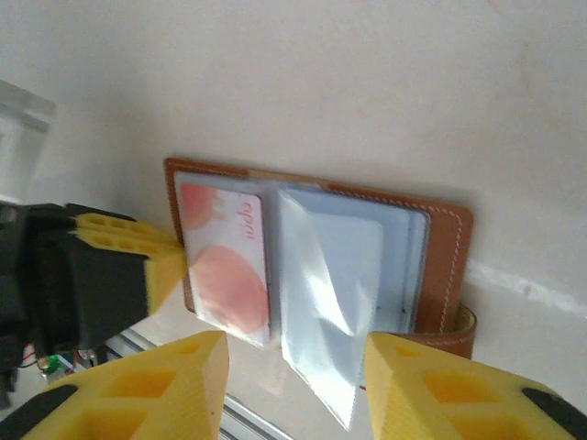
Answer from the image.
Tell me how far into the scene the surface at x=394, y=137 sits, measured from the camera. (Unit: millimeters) 139 mm.
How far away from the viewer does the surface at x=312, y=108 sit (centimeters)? 15 cm.
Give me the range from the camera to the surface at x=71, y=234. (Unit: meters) 0.18 m.
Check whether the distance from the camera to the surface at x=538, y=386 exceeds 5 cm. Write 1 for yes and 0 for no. 1
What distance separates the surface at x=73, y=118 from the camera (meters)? 0.24 m.
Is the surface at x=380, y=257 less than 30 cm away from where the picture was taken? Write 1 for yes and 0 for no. 1
